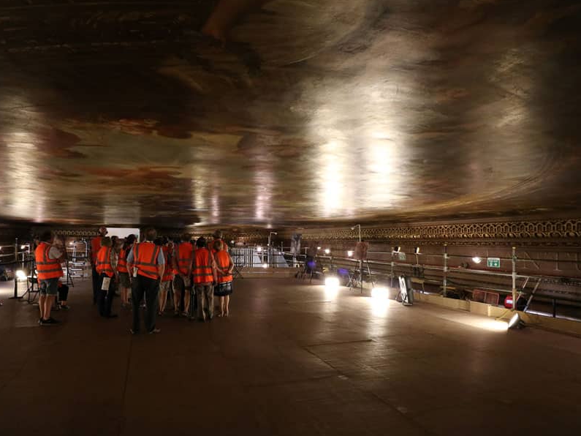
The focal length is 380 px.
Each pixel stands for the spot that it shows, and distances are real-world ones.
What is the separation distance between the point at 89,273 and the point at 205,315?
1336cm

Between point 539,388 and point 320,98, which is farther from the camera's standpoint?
point 539,388

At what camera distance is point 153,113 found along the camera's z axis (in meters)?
3.75

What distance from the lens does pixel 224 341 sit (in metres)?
6.38

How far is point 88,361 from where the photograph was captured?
202 inches

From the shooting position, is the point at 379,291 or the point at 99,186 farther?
the point at 379,291

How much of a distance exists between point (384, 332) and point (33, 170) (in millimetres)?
6952

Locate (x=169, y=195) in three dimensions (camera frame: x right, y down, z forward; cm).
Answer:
(-317, -57, 985)

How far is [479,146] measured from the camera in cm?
498

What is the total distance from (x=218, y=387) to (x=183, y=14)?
12.3 feet

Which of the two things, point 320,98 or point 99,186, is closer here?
point 320,98

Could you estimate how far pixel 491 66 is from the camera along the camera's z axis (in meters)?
2.86

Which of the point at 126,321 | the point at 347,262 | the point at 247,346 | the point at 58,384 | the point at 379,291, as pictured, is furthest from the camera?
the point at 347,262

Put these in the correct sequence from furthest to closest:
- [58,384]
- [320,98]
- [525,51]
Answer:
[58,384] → [320,98] → [525,51]

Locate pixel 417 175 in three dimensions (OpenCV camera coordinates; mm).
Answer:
(2279, -742, 6955)

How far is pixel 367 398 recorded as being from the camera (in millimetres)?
4082

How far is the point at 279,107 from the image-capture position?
11.9 feet

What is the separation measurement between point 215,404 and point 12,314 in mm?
7201

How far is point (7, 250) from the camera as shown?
23.8 m

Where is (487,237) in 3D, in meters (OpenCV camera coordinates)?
(7.26, 0.75, 14.25)

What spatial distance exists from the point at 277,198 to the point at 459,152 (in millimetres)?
5887

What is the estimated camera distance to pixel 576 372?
5.07 m

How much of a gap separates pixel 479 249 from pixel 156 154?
44.5 feet
